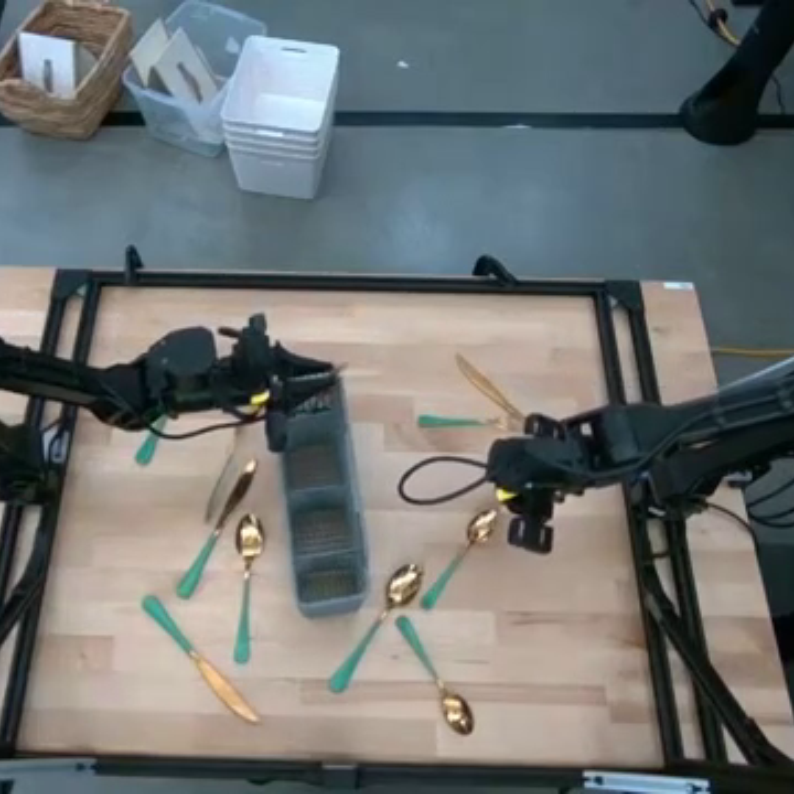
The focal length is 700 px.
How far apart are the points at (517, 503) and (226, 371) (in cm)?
41.0
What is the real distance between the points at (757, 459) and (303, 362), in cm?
55.6
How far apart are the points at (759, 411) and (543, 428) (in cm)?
27.2
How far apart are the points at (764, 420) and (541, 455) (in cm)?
21.6
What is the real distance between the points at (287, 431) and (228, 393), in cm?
9.0
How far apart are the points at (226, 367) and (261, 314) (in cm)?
9.2
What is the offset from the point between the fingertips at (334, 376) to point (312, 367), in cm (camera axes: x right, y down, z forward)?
-2.9, -1.1, -0.4
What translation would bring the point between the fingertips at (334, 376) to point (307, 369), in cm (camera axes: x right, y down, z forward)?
-3.4, -0.9, 0.1
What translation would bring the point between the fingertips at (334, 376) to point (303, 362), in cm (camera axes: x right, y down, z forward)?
-4.0, -1.7, -1.0
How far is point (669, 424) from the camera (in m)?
0.730
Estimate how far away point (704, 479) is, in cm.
87.9
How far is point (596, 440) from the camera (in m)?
0.764
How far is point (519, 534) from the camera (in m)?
0.863
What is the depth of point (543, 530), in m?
0.873
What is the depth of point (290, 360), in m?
0.893
